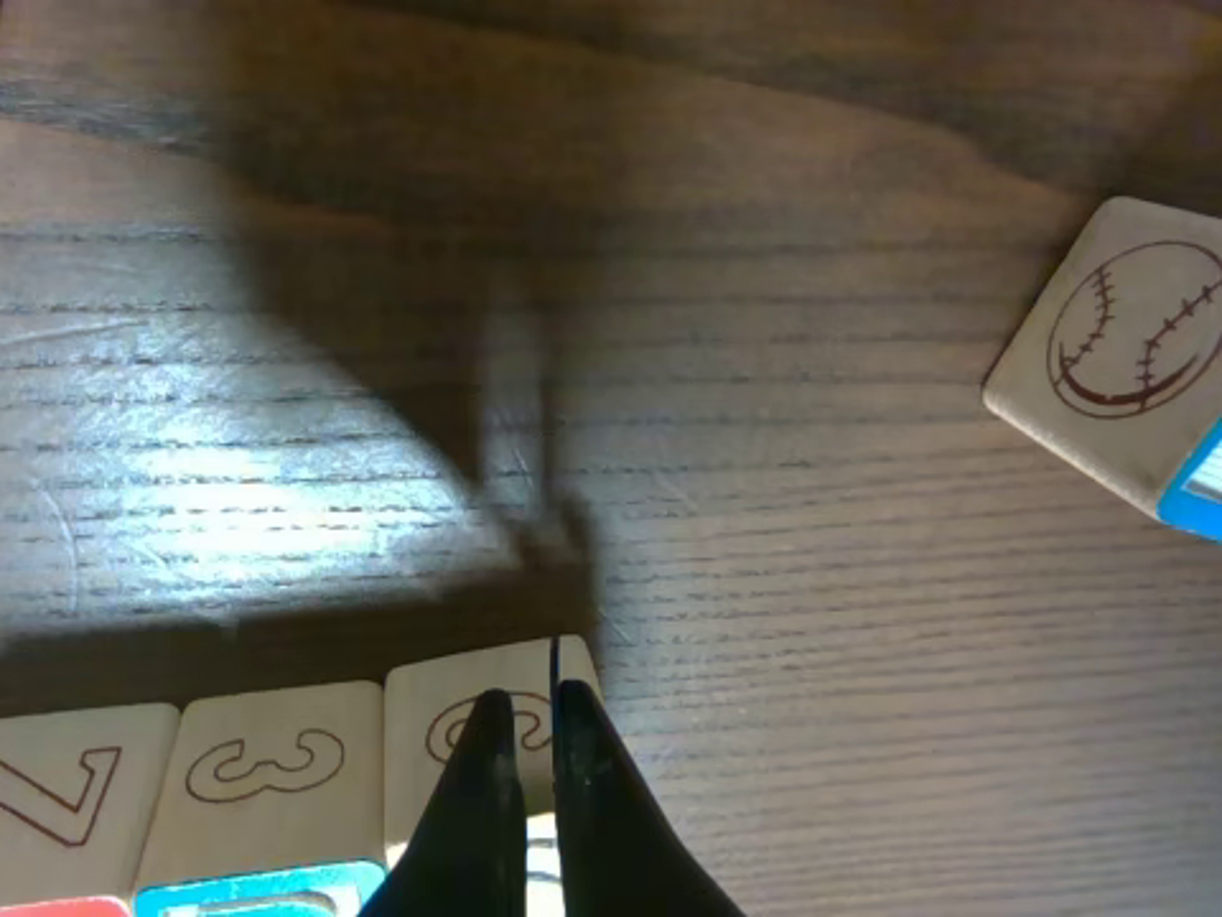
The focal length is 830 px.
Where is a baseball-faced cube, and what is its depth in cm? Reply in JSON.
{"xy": [1149, 345], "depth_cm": 9.0}
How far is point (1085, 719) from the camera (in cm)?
14.7
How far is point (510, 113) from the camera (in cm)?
8.8
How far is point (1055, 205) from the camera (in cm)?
10.1
